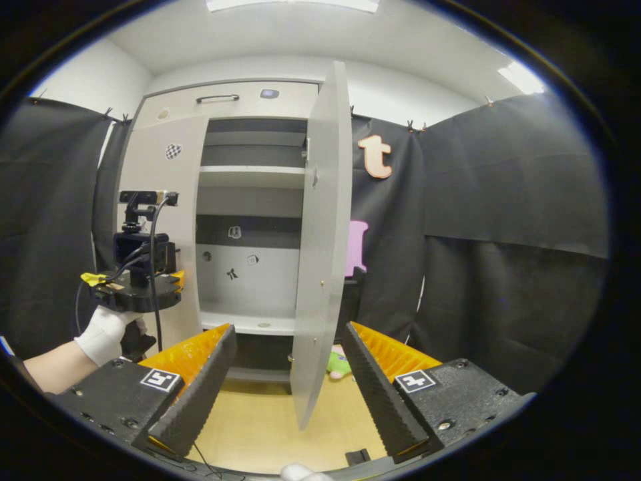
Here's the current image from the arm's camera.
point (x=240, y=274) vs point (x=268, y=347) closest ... Point (x=268, y=347)
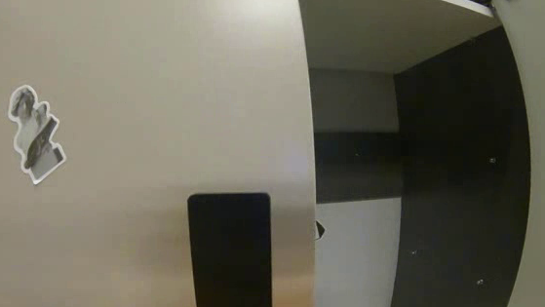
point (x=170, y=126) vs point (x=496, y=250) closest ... Point (x=170, y=126)
